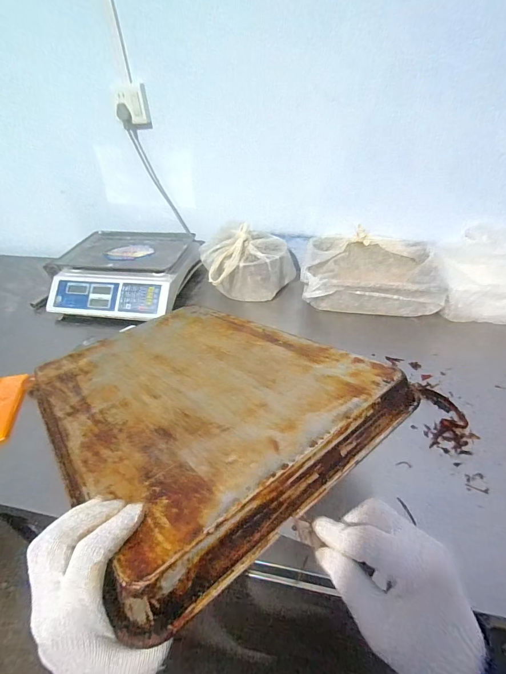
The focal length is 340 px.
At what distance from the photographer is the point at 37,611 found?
0.801 feet

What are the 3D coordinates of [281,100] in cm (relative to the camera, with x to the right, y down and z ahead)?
(7.2, -59.0, 84.4)

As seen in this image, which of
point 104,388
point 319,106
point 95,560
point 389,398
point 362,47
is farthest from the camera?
point 319,106

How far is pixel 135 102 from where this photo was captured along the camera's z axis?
0.857m

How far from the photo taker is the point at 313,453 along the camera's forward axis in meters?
0.328

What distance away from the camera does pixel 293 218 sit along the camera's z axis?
990mm

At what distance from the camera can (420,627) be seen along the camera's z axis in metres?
0.245

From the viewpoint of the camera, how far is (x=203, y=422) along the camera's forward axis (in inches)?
15.60

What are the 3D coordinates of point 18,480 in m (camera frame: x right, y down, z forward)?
(-0.400, 0.246, 0.578)

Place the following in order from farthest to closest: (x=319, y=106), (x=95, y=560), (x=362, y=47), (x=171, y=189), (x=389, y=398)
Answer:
(x=171, y=189) → (x=319, y=106) → (x=362, y=47) → (x=389, y=398) → (x=95, y=560)

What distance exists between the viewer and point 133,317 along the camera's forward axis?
84.5cm

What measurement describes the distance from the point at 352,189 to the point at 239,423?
0.778 metres

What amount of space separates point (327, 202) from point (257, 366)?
0.646 m

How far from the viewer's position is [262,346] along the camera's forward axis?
21.62 inches

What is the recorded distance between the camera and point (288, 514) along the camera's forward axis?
310 mm

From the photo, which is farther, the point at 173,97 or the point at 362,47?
the point at 173,97

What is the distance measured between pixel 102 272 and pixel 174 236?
23.6 cm

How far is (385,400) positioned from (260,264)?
1.767ft

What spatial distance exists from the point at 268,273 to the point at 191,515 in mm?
658

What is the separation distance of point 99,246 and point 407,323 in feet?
2.866

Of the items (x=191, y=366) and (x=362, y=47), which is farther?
(x=362, y=47)

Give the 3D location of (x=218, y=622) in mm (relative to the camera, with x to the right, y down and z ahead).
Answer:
(-101, 835, 986)

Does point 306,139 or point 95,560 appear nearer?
point 95,560
